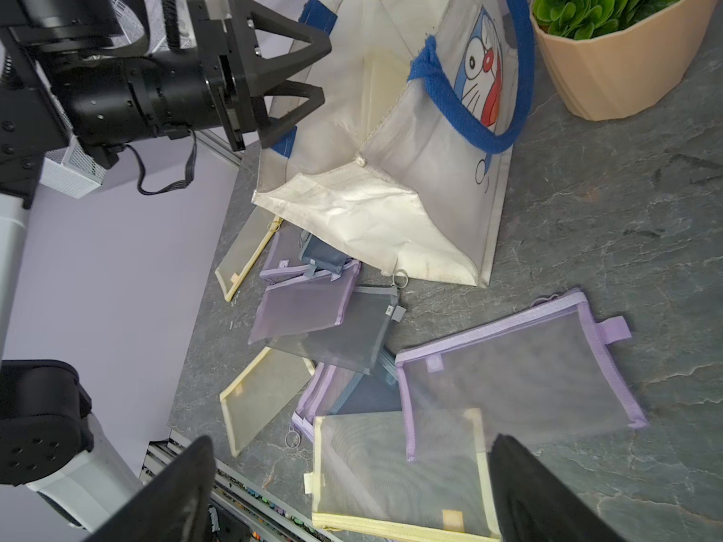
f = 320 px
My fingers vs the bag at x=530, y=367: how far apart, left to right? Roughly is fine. Right 7 inches
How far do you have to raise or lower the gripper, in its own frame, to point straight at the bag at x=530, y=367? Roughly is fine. Down 5 inches
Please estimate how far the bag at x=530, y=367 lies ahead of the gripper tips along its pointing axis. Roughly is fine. Approximately 7 inches
